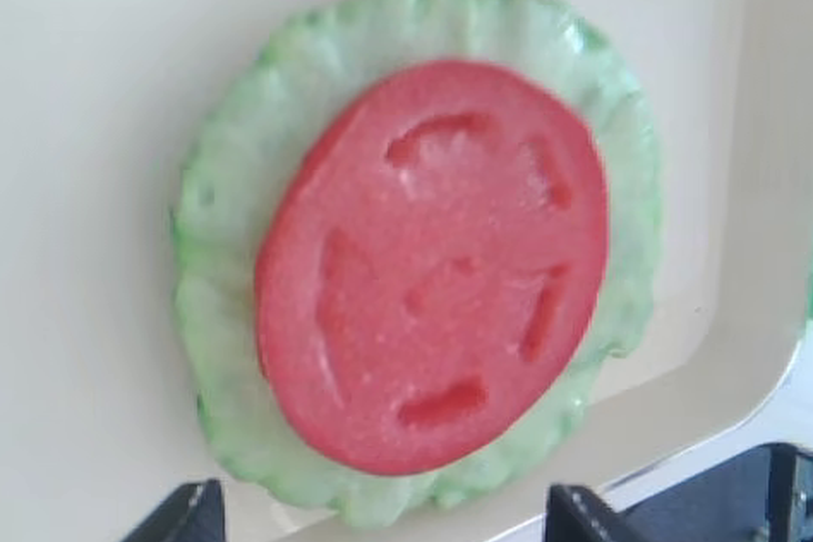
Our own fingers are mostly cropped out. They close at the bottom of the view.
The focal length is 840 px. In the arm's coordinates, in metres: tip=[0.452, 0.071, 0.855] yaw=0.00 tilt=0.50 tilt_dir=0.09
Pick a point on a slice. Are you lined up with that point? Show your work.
Slice: at (434, 258)
Where the gripper would land: (255, 391)
Error right in the picture ≈ 0.036 m
Error up in the picture ≈ 0.025 m
Picture right, in the arm's axes = (cos(yaw), sin(yaw)) = (cos(0.00), sin(0.00)) = (1.000, 0.000)
Picture up, in the arm's axes = (-sin(yaw), cos(yaw)) = (0.000, 1.000)
Move = error right × picture right + error up × picture up = 0.036 × (1.000, 0.000) + 0.025 × (0.000, 1.000) = (0.036, 0.025) m
Goal = tip + move = (0.452, 0.071) + (0.036, 0.025) = (0.488, 0.096) m
Length of the move = √(0.036² + 0.025²) = 0.044 m
Lined up (within 0.02 m)? 0.044 ≥ 0.02, so no
